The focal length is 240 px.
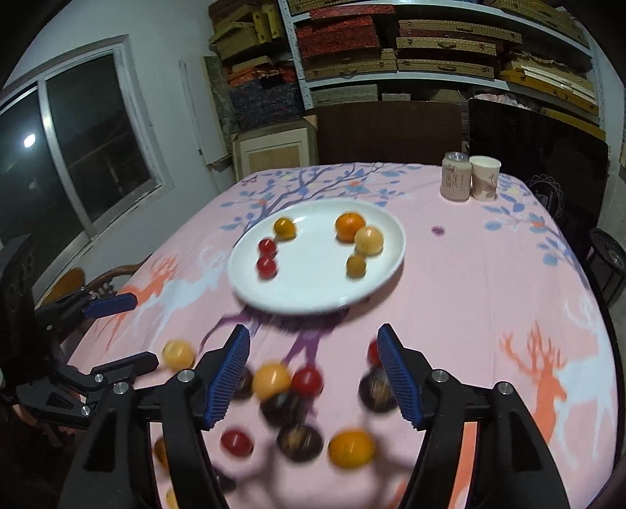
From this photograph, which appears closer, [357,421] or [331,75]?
[357,421]

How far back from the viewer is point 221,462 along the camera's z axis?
163 mm

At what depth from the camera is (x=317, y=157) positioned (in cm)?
135.2

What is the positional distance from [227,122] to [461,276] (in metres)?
1.806

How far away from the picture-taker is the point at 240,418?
20.1 cm

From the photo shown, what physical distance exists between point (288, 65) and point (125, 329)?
2111 millimetres

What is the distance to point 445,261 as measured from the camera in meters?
0.309

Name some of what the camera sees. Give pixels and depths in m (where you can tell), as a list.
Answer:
- can (456,177): 0.392 m
- paper cup (484,177): 0.371 m
- white plate (387,258)

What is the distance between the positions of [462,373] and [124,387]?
0.258 m

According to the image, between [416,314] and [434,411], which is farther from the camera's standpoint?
[416,314]

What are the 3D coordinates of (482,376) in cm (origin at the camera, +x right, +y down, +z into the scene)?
(16.5, 10.8, 17.7)

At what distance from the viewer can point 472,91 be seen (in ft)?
2.727

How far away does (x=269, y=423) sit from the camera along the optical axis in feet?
0.639

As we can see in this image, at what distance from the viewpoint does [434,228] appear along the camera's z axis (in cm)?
37.2

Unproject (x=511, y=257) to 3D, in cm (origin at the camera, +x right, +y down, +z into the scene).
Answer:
(30.0, -1.5, 27.7)

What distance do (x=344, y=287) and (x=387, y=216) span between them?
0.142 m

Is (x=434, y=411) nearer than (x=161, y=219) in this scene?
Yes

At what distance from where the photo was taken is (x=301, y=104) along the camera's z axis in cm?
128.6
